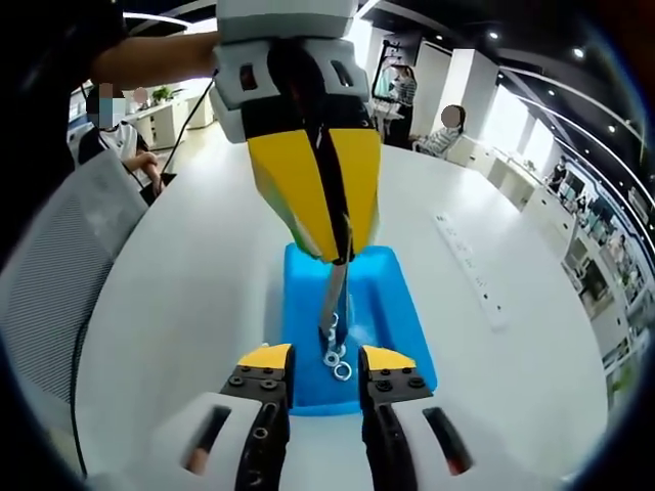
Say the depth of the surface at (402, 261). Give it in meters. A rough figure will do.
It's roughly 0.31 meters from the lens.
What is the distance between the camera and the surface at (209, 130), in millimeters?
I'd say 2954 millimeters.
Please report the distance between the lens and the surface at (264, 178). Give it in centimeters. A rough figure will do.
7 centimeters or so.
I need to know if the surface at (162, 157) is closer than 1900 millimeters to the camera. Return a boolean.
True
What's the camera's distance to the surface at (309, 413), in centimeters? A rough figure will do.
Roughly 11 centimeters.
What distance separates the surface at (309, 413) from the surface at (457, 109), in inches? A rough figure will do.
About 87 inches, straight-line.
